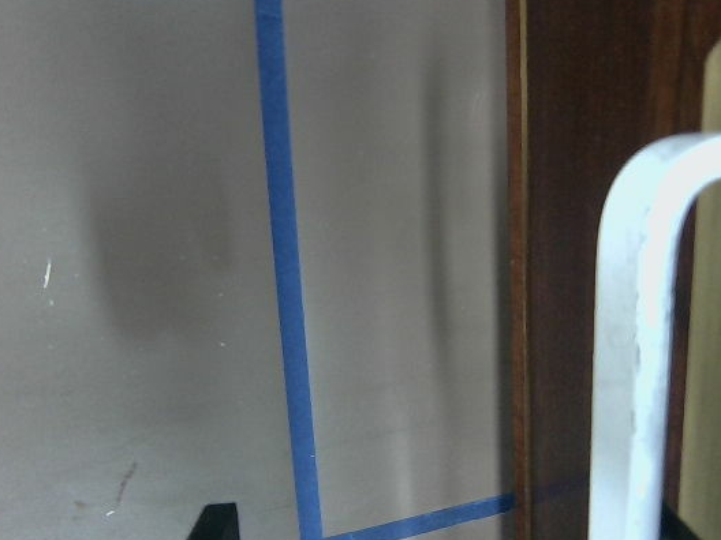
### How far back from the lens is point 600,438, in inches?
4.9

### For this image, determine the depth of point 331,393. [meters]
0.267

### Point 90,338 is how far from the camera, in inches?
9.2

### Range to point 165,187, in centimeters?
23.2

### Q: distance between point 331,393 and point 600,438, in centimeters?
15.5

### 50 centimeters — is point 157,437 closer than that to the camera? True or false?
True.

